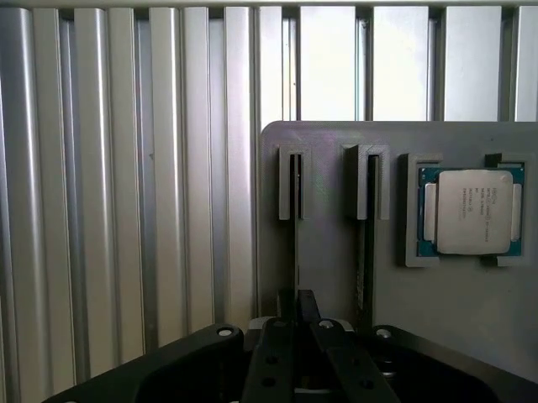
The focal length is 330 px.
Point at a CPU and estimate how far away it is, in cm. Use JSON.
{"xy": [471, 210], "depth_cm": 16.3}
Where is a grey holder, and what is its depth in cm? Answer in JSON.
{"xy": [454, 328], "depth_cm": 18.1}
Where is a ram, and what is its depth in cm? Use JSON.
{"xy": [295, 251], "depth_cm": 17.3}
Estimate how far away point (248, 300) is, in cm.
18.6
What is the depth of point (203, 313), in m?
0.188
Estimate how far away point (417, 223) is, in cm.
16.7
